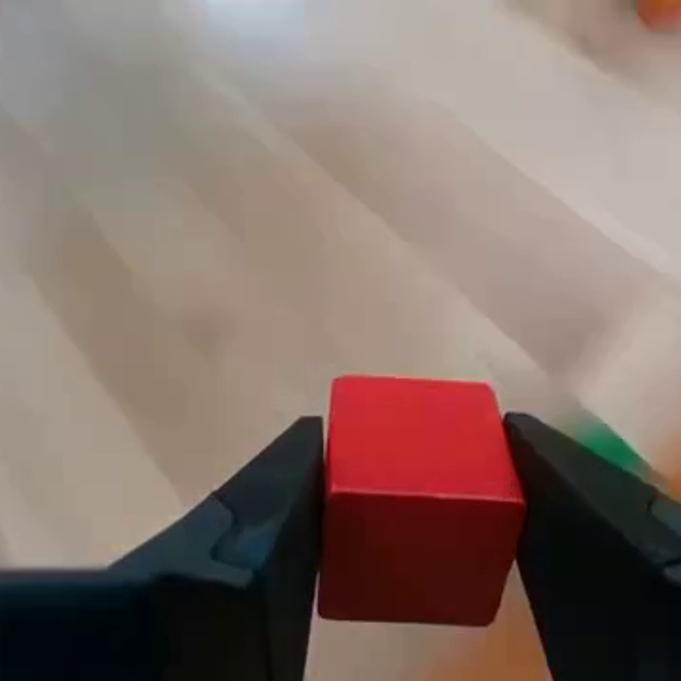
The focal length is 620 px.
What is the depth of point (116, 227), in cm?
30.1
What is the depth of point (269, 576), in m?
0.06
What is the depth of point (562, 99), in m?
0.22
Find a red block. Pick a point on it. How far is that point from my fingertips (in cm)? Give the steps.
Where the fingertips would meet: at (422, 445), depth ≈ 10.9 cm
Red block: at (426, 502), depth ≈ 8.3 cm
Ahead = object depth - fingertip depth = 8.3 - 10.9 = -2.6 cm
Right of the fingertips ≈ -0.2 cm
Down from the fingertips ≈ 0.3 cm
Total distance = sqrt(ahead^2 + right^2 + down^2) = sqrt((-2.6)^2 + (-0.2)^2 + 0.3^2) = 2.6 cm
